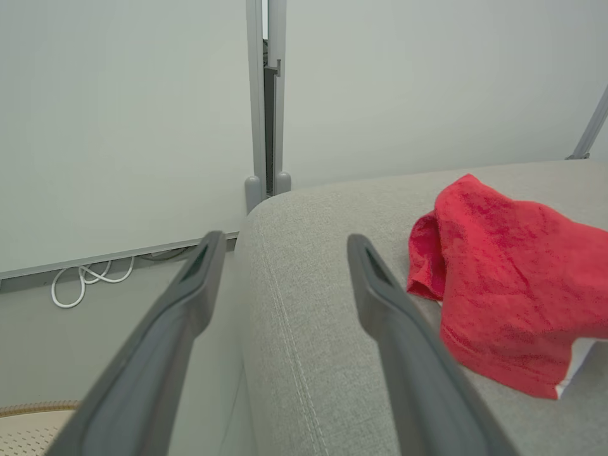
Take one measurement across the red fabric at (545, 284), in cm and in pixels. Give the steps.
True size ≈ 12.9 cm
Edges: (503, 384), (572, 222)
Size in the image = √((572 − 503)² + (384 − 222)²) = 176 px
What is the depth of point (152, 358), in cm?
6.5
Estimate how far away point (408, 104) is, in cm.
77.6
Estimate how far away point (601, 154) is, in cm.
102.5
